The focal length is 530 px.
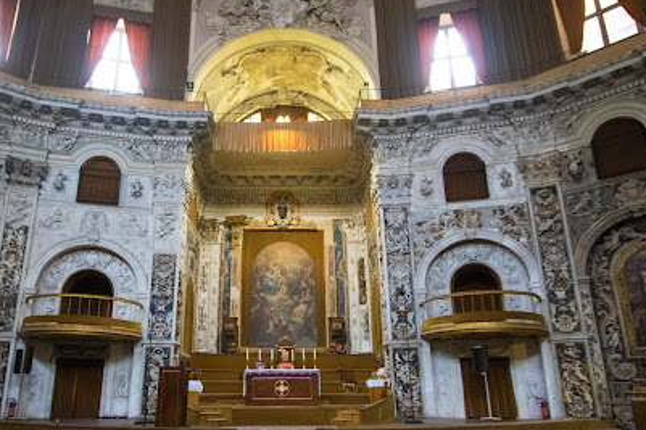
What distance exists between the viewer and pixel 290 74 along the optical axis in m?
20.7

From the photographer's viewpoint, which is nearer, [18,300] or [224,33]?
[18,300]

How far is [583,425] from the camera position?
1188 cm

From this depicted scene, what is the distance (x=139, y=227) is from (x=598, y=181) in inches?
483

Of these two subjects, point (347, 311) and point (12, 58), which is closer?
point (12, 58)

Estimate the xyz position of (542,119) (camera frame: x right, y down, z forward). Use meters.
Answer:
(5.99, -2.62, 15.22)

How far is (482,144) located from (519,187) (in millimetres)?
1621

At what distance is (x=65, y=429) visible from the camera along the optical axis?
10.3 meters

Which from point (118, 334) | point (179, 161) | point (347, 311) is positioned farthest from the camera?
point (347, 311)

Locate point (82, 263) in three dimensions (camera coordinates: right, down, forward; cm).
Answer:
(-665, 133, 1422)

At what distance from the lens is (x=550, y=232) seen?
1442cm

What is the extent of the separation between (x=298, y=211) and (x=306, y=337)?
470 cm

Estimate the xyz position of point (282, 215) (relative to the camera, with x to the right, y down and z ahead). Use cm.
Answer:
(-156, 0, 2000)

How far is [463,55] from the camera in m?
17.1

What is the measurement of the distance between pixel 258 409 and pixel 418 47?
11.9m

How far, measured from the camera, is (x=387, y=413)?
1353cm

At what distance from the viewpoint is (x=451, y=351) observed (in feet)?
47.6

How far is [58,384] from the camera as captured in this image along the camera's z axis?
13.6m

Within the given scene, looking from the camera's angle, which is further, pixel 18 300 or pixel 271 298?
pixel 271 298

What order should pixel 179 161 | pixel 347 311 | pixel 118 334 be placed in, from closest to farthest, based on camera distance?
pixel 118 334 < pixel 179 161 < pixel 347 311

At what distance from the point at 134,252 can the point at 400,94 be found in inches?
363

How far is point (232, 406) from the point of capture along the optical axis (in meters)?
12.9

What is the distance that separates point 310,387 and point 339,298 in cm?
580
